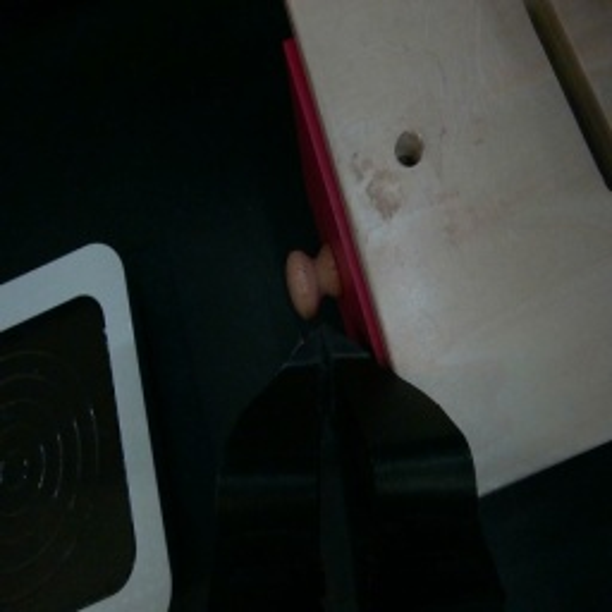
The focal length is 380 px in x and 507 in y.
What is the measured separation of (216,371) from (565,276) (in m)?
0.16

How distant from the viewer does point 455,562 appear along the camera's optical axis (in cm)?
6.8

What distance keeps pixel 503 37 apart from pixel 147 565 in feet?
0.70

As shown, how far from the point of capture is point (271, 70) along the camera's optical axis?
240 mm

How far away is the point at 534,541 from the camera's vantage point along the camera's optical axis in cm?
17.3

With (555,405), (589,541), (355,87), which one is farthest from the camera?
(589,541)

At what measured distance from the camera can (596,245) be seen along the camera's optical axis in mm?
106

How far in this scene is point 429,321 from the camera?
0.11m

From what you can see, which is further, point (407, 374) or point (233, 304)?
point (233, 304)

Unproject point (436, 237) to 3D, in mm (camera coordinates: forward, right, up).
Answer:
(111, 38, 15)

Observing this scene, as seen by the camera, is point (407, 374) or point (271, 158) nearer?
point (407, 374)

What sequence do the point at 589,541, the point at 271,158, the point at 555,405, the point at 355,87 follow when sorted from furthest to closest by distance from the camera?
the point at 271,158
the point at 589,541
the point at 355,87
the point at 555,405

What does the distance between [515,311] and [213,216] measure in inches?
6.55

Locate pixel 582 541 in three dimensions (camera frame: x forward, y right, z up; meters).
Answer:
(0.171, 0.126, -0.082)

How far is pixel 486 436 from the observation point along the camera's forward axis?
0.332ft

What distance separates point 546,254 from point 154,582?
0.19 metres

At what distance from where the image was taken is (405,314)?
108 mm

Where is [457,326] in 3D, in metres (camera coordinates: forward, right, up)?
(0.106, 0.043, -0.005)

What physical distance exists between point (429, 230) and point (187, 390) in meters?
0.14

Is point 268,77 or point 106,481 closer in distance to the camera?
point 106,481

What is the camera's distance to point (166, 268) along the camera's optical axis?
0.708 ft

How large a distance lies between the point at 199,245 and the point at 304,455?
0.16m

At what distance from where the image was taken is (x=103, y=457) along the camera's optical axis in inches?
7.44
